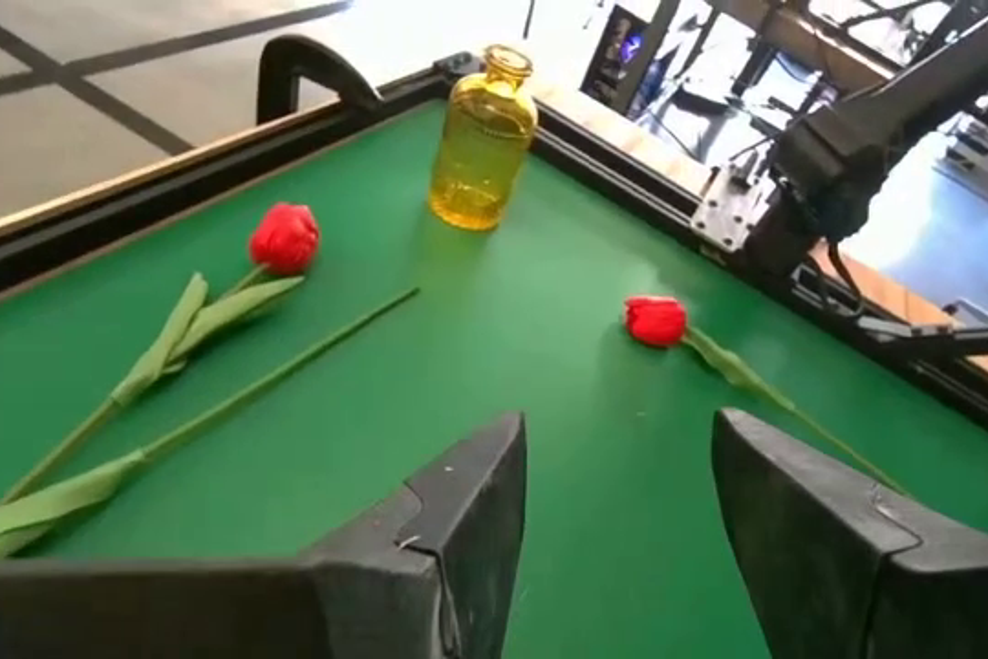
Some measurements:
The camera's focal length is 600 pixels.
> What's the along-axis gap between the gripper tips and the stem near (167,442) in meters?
0.14 m
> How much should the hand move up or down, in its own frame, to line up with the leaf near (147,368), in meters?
down: 0.06 m
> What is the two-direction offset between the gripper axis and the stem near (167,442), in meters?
left: 0.19 m, then down: 0.08 m
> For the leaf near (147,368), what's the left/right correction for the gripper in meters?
left: 0.21 m
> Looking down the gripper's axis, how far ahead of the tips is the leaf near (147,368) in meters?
0.16 m
